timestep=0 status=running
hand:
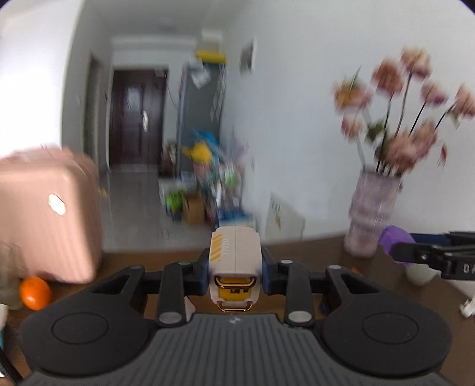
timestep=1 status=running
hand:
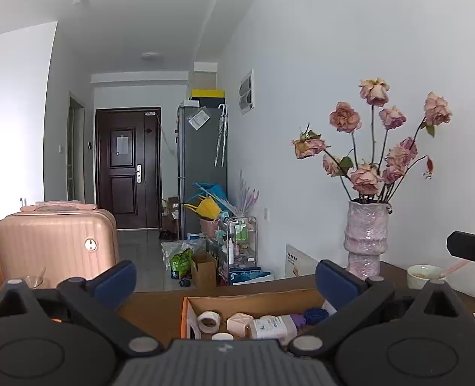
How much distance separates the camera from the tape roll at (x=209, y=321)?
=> 520 millimetres
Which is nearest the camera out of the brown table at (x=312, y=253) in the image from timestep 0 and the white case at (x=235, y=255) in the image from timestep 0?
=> the white case
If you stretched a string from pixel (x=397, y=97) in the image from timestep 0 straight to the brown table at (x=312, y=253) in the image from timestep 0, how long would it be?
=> 630 millimetres
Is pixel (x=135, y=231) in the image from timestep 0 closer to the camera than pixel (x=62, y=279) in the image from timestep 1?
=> no
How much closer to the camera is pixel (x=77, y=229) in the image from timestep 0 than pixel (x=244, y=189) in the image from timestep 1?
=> 2321 millimetres
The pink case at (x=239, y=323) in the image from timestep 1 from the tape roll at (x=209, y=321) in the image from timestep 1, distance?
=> 61 millimetres
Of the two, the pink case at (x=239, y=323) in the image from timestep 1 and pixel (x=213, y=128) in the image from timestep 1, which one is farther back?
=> pixel (x=213, y=128) in the image from timestep 1
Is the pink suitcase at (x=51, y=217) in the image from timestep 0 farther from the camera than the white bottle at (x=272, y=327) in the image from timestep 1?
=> no
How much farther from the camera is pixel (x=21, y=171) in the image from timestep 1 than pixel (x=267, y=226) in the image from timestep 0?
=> 554 millimetres
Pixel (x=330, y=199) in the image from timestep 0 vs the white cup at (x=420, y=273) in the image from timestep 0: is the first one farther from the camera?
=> yes
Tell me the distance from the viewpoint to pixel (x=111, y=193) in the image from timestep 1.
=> 4436 millimetres
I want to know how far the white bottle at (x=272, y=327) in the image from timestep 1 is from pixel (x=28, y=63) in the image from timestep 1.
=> 3130 millimetres
